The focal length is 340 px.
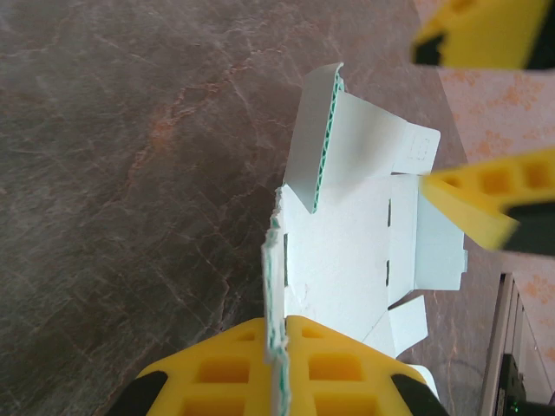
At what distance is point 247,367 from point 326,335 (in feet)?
0.07

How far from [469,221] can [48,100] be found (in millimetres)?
164

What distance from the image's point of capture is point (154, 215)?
0.14 m

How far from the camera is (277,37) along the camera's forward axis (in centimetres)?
23.5

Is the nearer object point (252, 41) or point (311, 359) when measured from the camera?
point (311, 359)

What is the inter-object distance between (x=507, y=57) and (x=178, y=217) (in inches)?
7.12

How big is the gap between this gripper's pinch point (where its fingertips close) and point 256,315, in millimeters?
78

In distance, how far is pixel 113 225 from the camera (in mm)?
127

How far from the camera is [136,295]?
0.13 meters

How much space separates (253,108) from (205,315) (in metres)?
0.12

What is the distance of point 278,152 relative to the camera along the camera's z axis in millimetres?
208

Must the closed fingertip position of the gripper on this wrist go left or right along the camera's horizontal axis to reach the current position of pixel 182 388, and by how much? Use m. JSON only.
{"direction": "left", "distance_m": 0.017}

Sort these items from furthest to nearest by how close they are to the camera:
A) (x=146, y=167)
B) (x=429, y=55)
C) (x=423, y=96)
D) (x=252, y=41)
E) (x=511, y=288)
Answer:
(x=511, y=288)
(x=423, y=96)
(x=252, y=41)
(x=429, y=55)
(x=146, y=167)

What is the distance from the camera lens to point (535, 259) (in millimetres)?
617

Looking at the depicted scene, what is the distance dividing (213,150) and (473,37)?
0.453ft

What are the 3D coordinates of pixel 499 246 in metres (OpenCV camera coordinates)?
(0.090, 0.015, 0.135)

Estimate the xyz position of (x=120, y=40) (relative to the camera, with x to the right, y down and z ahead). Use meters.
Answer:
(-0.066, -0.073, 0.146)

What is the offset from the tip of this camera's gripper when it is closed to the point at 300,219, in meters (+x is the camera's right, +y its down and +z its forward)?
(0.009, -0.031, 0.034)

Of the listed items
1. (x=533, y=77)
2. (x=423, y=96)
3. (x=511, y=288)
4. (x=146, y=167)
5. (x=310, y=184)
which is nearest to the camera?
(x=310, y=184)

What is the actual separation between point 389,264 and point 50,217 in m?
0.17

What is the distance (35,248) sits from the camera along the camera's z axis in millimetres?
108

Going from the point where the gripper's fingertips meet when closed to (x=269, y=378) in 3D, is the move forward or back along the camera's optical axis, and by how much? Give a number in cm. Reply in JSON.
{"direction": "back", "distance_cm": 3.2}

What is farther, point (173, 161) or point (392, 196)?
point (392, 196)

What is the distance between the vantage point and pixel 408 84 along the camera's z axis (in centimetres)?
42.8

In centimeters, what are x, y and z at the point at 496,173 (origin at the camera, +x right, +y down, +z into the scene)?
(8.4, -1.3, 12.7)

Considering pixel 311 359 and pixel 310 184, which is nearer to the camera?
pixel 311 359

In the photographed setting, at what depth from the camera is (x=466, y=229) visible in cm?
13.9
